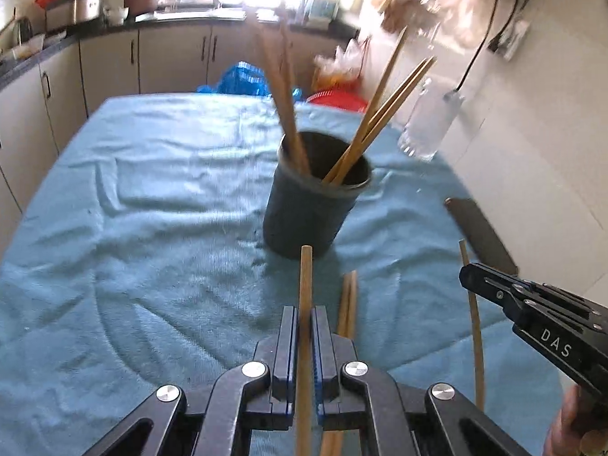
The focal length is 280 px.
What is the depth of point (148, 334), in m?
0.188
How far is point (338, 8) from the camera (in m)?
1.240
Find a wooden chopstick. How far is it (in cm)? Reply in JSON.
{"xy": [364, 128], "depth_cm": 22.3}
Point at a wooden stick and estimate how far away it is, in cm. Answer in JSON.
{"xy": [303, 409], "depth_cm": 10.9}
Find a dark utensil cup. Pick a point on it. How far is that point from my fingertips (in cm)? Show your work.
Where the fingertips would meet: pixel (304, 314), depth ≈ 13.1 cm
Dark utensil cup: pixel (308, 211), depth ≈ 22.1 cm
Forward = object depth - fingertip depth = 22.1 - 13.1 = 9.0 cm
Right of the fingertips ≈ 0.3 cm
Down from the fingertips ≈ -5.9 cm
Distance = √(forward² + right² + down²) = √(9.0² + 0.3² + (-5.9)²) = 10.8 cm
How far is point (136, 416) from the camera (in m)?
0.052
